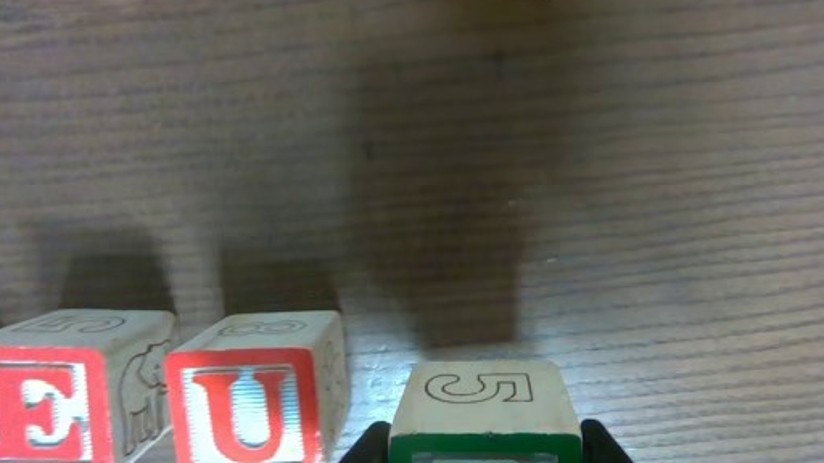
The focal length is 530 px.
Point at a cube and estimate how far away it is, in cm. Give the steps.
Pixel: (486, 430)
Edge pixels: (390, 459), (580, 459)
Size in the image = 580 − 390 = 190 px
Actual size ≈ 2.8 cm
Distance from the camera = focal length × actual size / size in the image = 530 × 2.8 / 190 = 7.8 cm
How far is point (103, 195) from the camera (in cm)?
12.6
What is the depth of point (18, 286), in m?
0.129
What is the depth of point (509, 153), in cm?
12.9
